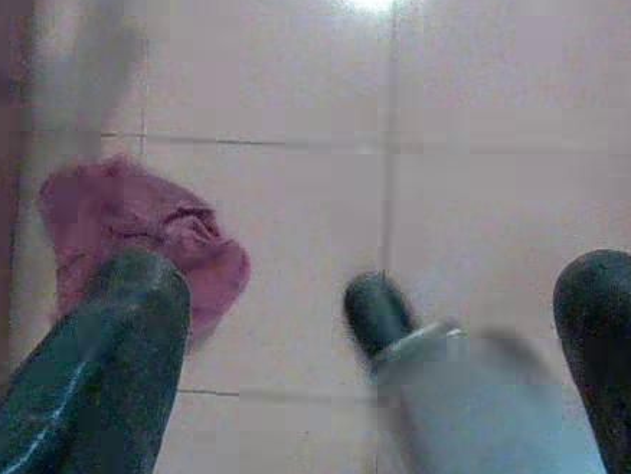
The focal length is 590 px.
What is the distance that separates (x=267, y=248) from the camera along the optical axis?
66.0 centimetres

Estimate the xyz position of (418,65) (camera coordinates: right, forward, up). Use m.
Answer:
(0.116, 0.659, 0.192)

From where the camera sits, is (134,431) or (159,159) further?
(159,159)

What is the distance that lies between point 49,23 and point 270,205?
0.316 m

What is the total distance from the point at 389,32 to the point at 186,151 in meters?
0.266

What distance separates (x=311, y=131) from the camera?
66.4 centimetres

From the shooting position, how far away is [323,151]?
0.662 m

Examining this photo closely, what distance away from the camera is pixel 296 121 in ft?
2.185

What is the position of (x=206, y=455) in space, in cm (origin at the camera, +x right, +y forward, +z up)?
(-12.4, 65.9, -25.1)

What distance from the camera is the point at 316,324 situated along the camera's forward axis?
652 millimetres

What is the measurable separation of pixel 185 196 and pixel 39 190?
0.531ft

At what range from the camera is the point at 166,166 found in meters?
0.674

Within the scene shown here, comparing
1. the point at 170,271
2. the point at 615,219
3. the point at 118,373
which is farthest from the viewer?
the point at 615,219

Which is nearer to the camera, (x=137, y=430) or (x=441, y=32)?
(x=137, y=430)

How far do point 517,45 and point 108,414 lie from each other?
67.7 cm

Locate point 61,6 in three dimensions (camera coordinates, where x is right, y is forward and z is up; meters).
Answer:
(-0.287, 0.681, 0.260)

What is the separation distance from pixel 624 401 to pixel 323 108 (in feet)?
2.005

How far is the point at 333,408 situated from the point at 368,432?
0.155 feet

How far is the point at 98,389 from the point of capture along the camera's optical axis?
0.065m

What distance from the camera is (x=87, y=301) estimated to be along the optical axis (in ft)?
0.264

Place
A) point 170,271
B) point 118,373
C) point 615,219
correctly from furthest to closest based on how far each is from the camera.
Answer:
1. point 615,219
2. point 170,271
3. point 118,373

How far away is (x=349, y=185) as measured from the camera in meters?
0.658
